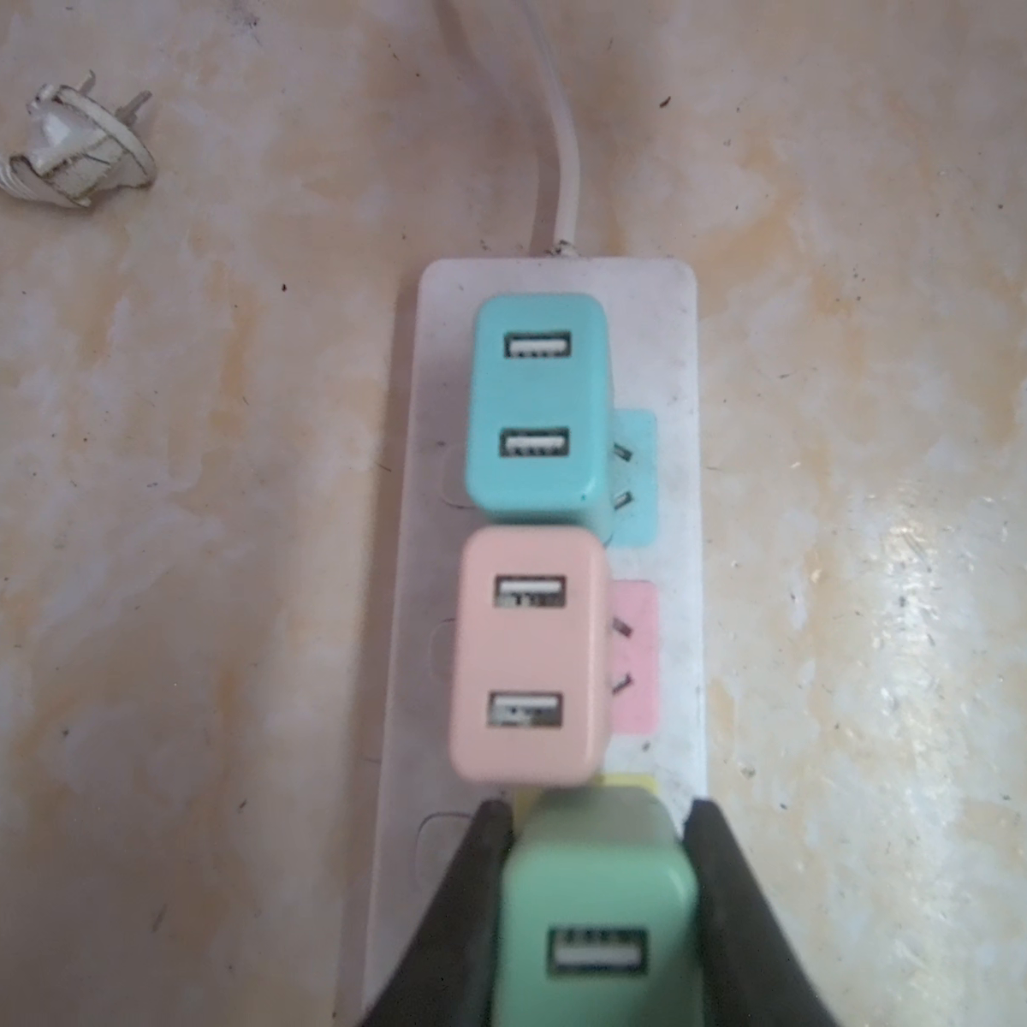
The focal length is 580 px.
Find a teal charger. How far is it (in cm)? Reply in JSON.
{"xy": [543, 394], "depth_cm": 10.5}
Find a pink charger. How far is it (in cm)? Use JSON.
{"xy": [531, 611], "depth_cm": 9.7}
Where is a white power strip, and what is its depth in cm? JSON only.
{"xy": [646, 290], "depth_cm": 15.9}
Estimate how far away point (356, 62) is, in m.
0.214
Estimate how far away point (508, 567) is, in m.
0.099
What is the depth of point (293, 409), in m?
0.188
